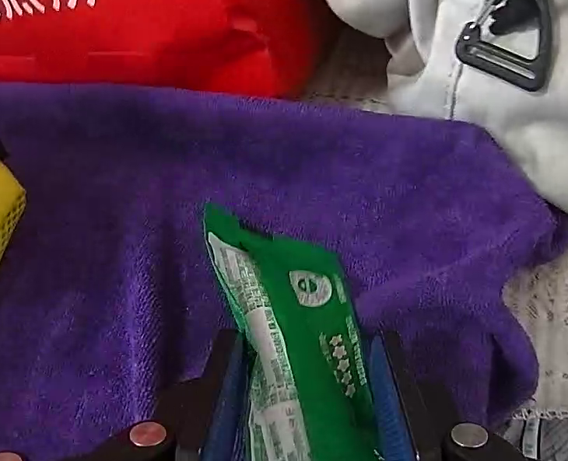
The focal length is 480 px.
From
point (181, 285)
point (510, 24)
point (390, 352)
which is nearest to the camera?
point (390, 352)

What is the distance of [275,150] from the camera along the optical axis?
18.2cm

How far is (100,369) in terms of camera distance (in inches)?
6.33

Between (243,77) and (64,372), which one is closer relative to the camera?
(64,372)

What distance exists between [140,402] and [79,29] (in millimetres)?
155

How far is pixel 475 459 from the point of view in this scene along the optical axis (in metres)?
0.069

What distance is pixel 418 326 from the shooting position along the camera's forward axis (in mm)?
131

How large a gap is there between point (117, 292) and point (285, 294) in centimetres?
8.9

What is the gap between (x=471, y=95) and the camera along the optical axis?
15.2cm

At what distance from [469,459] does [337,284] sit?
0.065 meters

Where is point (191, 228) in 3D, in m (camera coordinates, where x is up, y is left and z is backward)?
(0.001, 0.037, -0.188)

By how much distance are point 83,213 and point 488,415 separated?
179 millimetres

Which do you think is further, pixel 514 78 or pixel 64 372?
pixel 64 372

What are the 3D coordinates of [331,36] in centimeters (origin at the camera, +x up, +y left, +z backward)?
(10.4, -2.4, -24.1)

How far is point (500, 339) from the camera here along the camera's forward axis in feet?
0.392

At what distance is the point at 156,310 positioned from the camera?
0.170 metres

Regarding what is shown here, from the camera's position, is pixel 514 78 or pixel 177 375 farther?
pixel 177 375

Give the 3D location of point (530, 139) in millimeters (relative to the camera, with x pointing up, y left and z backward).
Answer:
(32, -85, -149)

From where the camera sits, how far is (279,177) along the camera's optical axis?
0.605ft

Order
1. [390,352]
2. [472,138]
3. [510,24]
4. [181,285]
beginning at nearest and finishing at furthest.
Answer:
[390,352], [510,24], [472,138], [181,285]

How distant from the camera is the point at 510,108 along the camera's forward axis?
5.75 inches

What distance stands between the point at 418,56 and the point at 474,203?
6.4 cm

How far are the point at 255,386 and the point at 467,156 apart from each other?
10.3 centimetres
